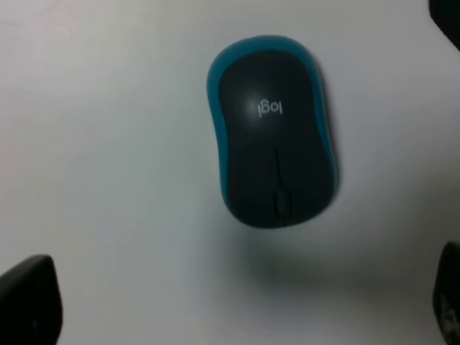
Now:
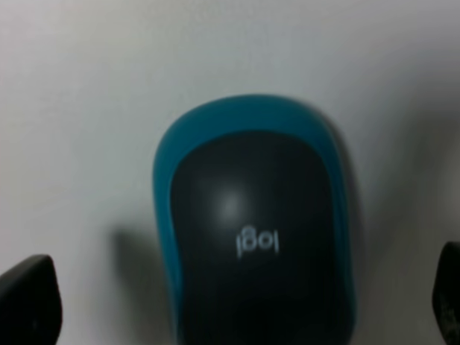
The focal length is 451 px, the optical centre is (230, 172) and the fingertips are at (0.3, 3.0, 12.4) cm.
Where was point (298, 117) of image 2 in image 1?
[288, 43]
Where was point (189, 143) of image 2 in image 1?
[226, 61]
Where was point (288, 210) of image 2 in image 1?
[286, 90]
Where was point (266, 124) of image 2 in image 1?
[270, 46]
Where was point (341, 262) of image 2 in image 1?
[320, 126]
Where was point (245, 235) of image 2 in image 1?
[262, 104]
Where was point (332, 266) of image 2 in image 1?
[315, 126]
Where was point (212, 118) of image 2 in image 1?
[238, 47]
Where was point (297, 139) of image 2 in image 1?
[288, 54]
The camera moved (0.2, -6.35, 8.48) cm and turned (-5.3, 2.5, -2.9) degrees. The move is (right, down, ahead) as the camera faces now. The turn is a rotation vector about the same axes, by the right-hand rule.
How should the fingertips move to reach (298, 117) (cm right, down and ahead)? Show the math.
Same point in image 1: (288, 43)
Lens distortion: small
Without the rotation = (288, 43) rotated by (5.3, -2.5, 2.9) degrees = (277, 0)
Shift in y = 0 - 117 = -117 px
Pixels from centre = 0 - 172 = -172 px
Depth = (focal length * move down - pixels from centre * move ahead) / shift = (451 * (-6.35) - (-172) * 8.48) / (-117) = (-2863.85 - (-1458.56)) / (-117) = -1405.29 / (-117) = 12.0 cm
Right of the camera = (x - centre x) * depth / focal length = (298 - 230) * 12.0 / 451 = 1.8 cm
Down from the camera = (y - centre y) * depth / focal length = (117 - 172) * 12.0 / 451 = -1.5 cm
From the fingertips = (right, down, depth) - fingertips = (1.8, -1.5, 12.0) - (0.3, 3.0, 12.4) = (1.5, -4.5, -0.4) cm
If I closed now, would that point be between the fingertips? no
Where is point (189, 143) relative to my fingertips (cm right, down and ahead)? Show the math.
Same point in image 1: (226, 61)
Lens distortion: small
Without the rotation = (226, 61) rotated by (5.3, -2.5, 2.9) degrees = (213, 15)
Shift in y = 15 - 143 = -128 px
Pixels from centre = 15 - 172 = -157 px
Depth = (focal length * move down - pixels from centre * move ahead) / shift = (451 * (-6.35) - (-157) * 8.48) / (-128) = (-2863.85 - (-1331.36)) / (-128) = -1532.49 / (-128) = 12.0 cm
Right of the camera = (x - centre x) * depth / focal length = (189 - 230) * 12.0 / 451 = -1.1 cm
Down from the camera = (y - centre y) * depth / focal length = (143 - 172) * 12.0 / 451 = -0.8 cm
From the fingertips = (right, down, depth) - fingertips = (-1.1, -0.8, 12.0) - (0.3, 3.0, 12.4) = (-1.4, -3.8, -0.4) cm
If I closed now, would that point be between the fingertips? no
